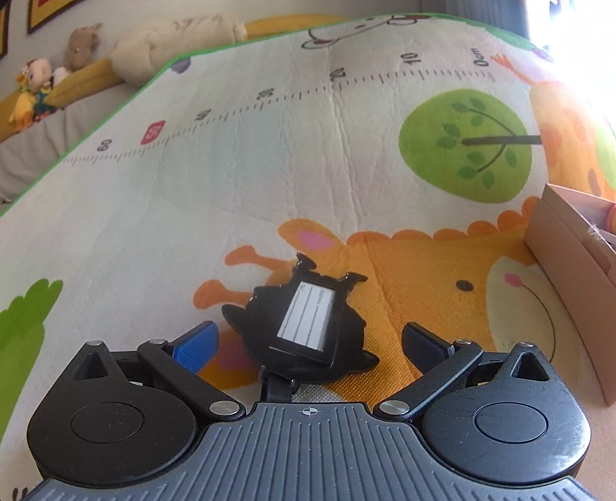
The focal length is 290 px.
Depth comparison of the spot at (262,362) and the spot at (178,380): the farther is the spot at (262,362).
From the lens, the spot at (196,56) is about 19.0 inches away.
The distance between the camera and the spot at (179,79) comes out to 18.1 inches.
The distance between the lens and the spot at (534,114) is 9.5 inches.
